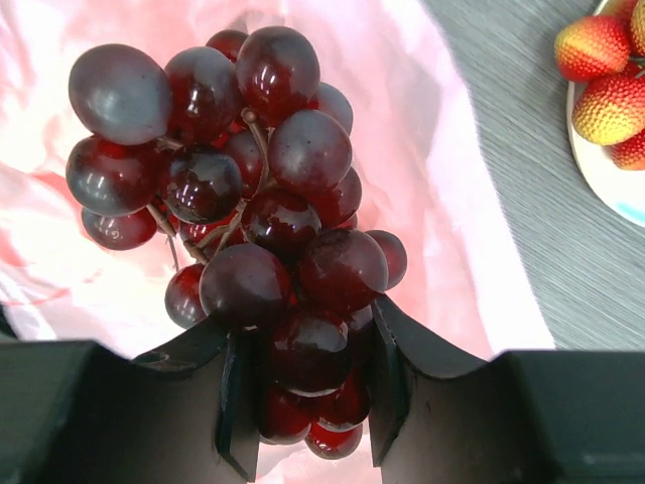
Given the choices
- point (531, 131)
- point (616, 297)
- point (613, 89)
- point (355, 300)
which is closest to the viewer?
point (355, 300)

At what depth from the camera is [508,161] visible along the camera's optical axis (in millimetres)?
283

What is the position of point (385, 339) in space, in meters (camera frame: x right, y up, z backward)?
(0.014, -0.022, -0.089)

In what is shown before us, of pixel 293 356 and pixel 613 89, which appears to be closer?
pixel 293 356

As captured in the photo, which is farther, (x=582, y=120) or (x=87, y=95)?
(x=582, y=120)

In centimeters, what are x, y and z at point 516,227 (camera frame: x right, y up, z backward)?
(14.5, 1.1, -29.6)

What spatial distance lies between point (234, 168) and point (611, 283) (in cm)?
32.9

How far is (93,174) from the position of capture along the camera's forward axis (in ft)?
0.303

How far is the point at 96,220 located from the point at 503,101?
266 mm

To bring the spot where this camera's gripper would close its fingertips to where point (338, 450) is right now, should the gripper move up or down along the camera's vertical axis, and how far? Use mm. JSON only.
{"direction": "down", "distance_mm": 43}

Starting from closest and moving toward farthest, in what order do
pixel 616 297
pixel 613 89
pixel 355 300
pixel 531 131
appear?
pixel 355 300 → pixel 613 89 → pixel 531 131 → pixel 616 297

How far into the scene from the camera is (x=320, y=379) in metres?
0.089

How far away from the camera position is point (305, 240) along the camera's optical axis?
3.88 inches

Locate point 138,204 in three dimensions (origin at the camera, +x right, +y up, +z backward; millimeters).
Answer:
(-47, 10, -101)

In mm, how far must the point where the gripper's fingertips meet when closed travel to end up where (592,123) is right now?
190

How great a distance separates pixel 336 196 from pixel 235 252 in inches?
1.27

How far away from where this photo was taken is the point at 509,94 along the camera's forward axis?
27.1cm

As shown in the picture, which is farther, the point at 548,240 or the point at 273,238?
the point at 548,240

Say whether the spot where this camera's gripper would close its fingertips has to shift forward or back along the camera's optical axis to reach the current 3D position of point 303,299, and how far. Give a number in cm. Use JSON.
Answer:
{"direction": "back", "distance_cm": 5.4}

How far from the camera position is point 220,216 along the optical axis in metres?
0.103

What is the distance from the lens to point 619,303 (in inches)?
12.32

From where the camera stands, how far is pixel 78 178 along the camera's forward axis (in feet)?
0.307

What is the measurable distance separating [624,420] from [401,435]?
0.153 feet

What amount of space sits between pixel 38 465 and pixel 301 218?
73 millimetres

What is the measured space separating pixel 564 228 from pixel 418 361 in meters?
0.279

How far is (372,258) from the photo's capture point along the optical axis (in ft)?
0.306

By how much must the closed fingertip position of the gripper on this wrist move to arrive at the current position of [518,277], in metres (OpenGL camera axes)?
(0.155, -0.010, -0.157)
